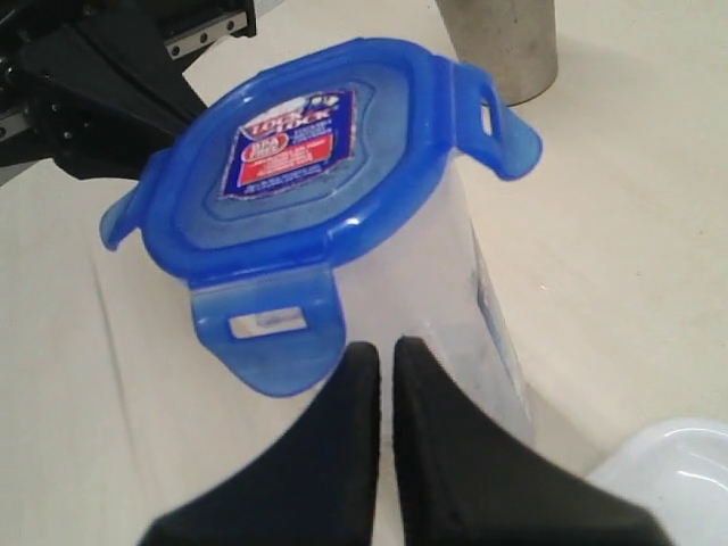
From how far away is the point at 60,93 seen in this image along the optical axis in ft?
0.612

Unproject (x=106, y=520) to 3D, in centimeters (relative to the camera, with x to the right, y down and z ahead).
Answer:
(-13.5, 14.1, 29.8)

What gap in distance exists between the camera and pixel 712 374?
23.2cm

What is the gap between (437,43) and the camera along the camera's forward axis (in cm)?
49.2

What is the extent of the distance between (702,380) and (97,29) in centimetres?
27.0

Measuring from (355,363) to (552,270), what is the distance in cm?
21.7

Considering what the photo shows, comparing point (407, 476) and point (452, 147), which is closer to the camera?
point (407, 476)

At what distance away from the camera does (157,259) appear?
0.130m

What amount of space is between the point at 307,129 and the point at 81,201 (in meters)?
0.479

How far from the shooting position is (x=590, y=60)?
39.8 cm

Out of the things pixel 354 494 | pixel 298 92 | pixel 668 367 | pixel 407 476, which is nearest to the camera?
pixel 354 494

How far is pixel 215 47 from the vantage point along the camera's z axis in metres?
0.683

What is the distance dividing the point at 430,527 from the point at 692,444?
0.195 meters

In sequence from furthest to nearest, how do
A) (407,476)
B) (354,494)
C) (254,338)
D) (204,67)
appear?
1. (204,67)
2. (254,338)
3. (407,476)
4. (354,494)

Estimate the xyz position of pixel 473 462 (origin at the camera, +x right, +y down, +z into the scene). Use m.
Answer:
(0.013, 0.026, 0.069)

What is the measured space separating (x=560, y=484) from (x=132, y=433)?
31.9cm

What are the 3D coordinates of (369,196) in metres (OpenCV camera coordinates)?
(0.001, -0.011, 0.116)

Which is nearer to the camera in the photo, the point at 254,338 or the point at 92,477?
the point at 254,338

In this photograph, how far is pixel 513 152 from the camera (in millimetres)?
138

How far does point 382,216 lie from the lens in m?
0.113

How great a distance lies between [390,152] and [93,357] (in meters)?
0.339

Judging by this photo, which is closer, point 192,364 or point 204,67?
point 192,364

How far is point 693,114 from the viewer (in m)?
0.329
